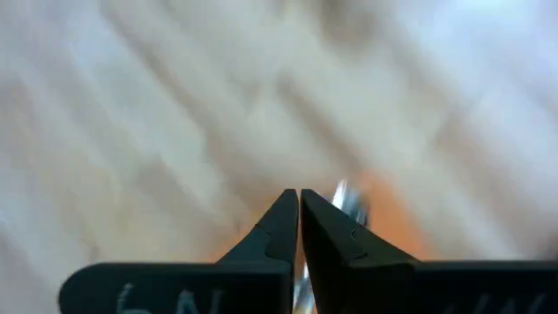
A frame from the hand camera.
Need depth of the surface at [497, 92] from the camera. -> 24.7 centimeters
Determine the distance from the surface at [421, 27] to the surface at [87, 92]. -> 29.2 centimeters
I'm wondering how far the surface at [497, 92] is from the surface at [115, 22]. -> 33.5 centimeters
